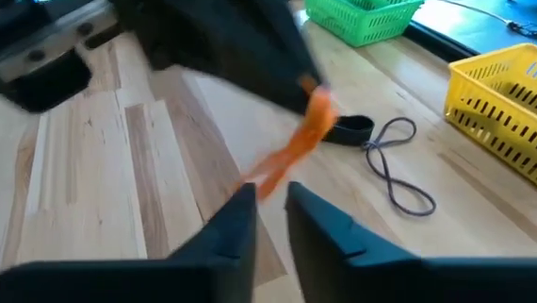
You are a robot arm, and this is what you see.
Is the yellow basket located at (495, 93) less than 160 millimetres away from the gripper tips or not? (Y/N)
N

Compute the x-y correction (gripper frame, no approach) needed to point the gripper at the green basket located at (354, 15). In millimeters, please.
right 130, up 71

How far does the hand need to go straight ahead to be even with the green basket located at (354, 15), in millimeters? Number only.
337

